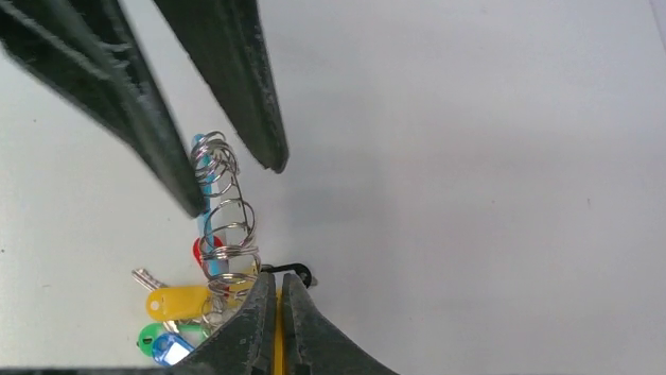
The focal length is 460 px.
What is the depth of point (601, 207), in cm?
44.8
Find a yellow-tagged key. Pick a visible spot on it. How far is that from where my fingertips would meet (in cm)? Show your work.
Where the fingertips would meet: at (278, 282), depth ≈ 14.9 cm
Yellow-tagged key: at (175, 303), depth ≈ 31.1 cm
Ahead = object depth - fingertip depth = 31.1 - 14.9 = 16.2 cm
Right of the fingertips ≈ -7.2 cm
Down from the fingertips ≈ 3.3 cm
Straight-line distance = √(ahead² + right² + down²) = √(16.2² + (-7.2)² + 3.3²) = 18.0 cm
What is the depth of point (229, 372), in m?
0.074
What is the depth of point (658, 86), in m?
0.513
